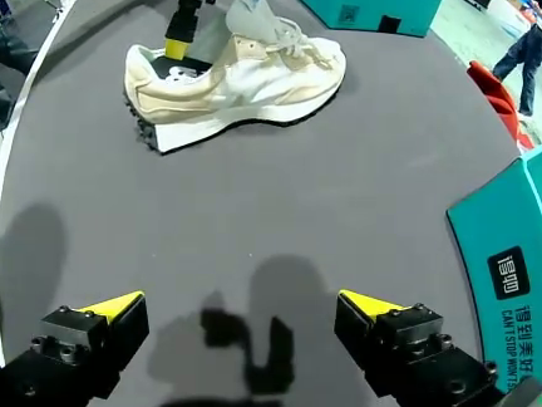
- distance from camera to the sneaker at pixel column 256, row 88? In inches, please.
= 10.3
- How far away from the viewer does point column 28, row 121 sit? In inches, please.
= 11.9
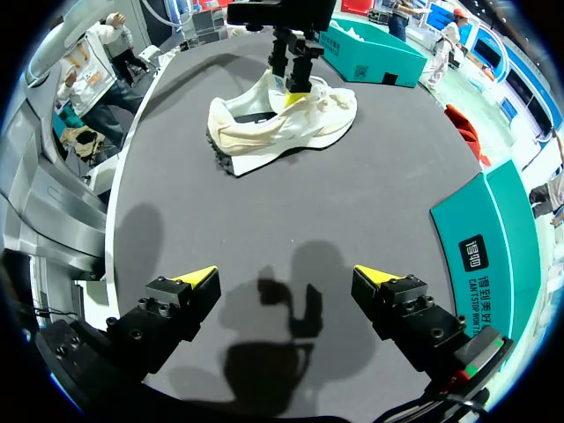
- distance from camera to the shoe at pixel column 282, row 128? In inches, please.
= 10.2
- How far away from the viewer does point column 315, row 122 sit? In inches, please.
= 11.0
